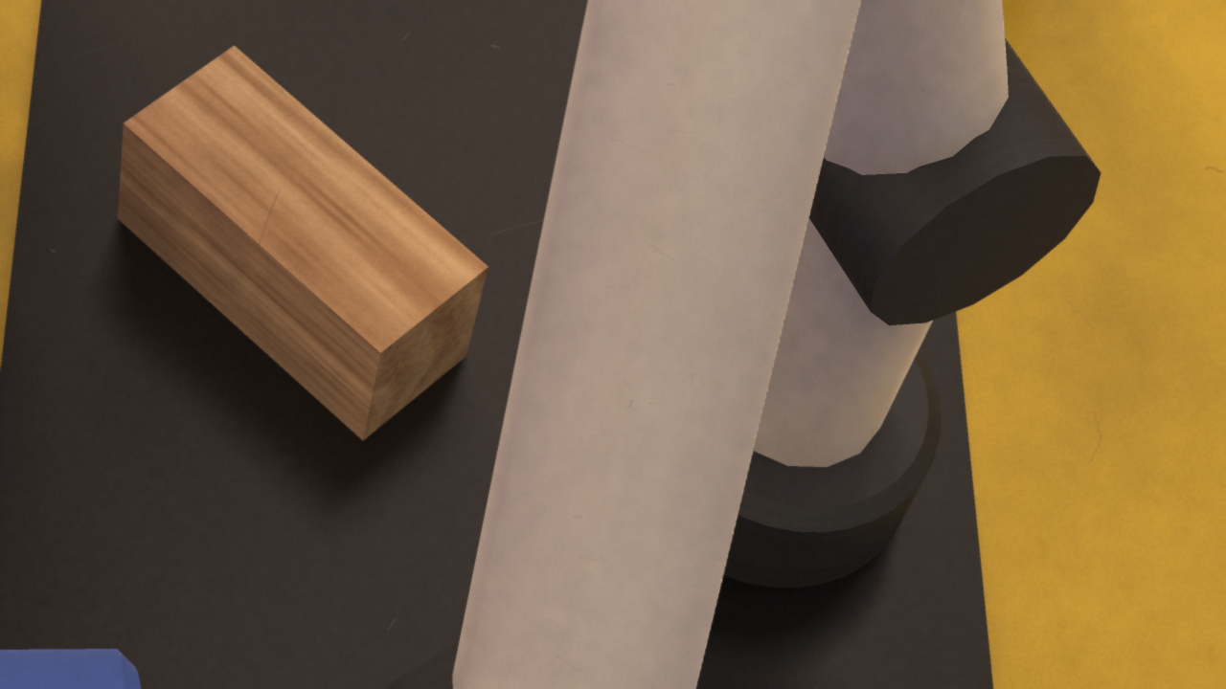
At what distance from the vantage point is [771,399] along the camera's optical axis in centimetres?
64.5

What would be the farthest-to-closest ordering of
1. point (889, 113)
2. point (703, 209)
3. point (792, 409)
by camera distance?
point (792, 409), point (889, 113), point (703, 209)

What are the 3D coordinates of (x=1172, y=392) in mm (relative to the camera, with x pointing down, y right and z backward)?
(12, 142, -738)

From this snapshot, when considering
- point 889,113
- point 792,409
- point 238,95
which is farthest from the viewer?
point 238,95

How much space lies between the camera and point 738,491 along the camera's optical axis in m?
0.469

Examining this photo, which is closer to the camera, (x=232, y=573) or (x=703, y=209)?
(x=703, y=209)

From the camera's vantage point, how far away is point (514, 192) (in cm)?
73.4

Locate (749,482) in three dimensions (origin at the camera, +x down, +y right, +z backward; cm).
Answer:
(3.1, 3.1, -65.8)

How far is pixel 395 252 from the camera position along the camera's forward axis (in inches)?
26.39

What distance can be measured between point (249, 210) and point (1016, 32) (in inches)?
9.31

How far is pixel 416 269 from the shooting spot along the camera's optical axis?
66.9 centimetres

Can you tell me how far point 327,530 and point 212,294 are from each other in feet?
0.220

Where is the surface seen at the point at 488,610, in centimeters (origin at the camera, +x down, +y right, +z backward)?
(4.3, -2.0, -47.5)

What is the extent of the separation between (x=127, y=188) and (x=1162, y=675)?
0.893 feet

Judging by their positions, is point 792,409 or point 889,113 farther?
point 792,409

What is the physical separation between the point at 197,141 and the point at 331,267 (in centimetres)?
4.6

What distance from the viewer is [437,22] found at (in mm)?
759

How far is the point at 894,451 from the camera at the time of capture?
2.198 ft

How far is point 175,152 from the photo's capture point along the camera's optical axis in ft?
2.213

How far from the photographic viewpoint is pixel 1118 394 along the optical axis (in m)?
0.735

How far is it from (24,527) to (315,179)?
0.104 m

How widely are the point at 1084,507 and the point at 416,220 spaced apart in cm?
18.0
